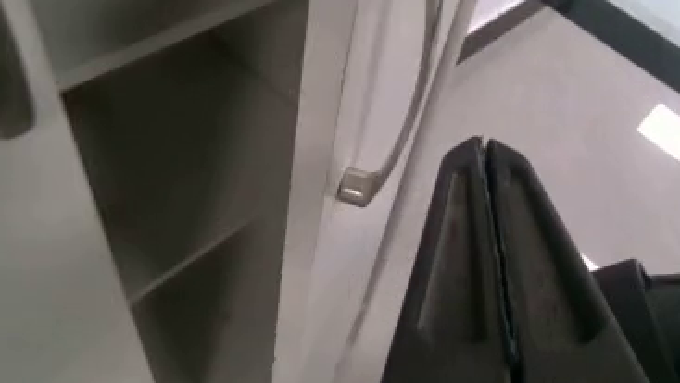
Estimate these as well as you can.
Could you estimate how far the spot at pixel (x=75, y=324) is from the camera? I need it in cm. About 25.2 cm.
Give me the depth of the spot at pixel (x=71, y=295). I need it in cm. About 24.2 cm.
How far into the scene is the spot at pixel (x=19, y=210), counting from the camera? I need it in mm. About 203 mm.
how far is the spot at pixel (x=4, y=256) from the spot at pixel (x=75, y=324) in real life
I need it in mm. About 54 mm.
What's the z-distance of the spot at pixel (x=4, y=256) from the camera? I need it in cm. About 20.8 cm.
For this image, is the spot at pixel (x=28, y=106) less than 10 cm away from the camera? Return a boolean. False
